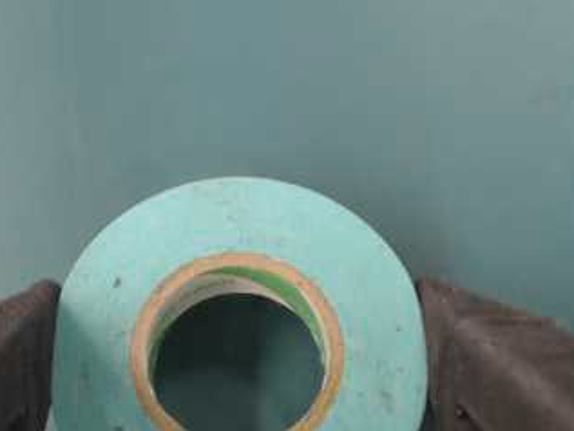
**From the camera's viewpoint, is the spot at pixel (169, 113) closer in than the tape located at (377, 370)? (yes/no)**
No

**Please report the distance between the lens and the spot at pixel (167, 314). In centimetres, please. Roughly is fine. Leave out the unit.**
17

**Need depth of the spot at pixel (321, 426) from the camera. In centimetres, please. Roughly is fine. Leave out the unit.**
16

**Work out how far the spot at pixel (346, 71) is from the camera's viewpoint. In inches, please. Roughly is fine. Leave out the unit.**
8

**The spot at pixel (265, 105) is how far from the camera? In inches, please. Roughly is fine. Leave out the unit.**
7

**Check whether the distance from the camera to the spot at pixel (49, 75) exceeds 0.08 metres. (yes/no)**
Yes

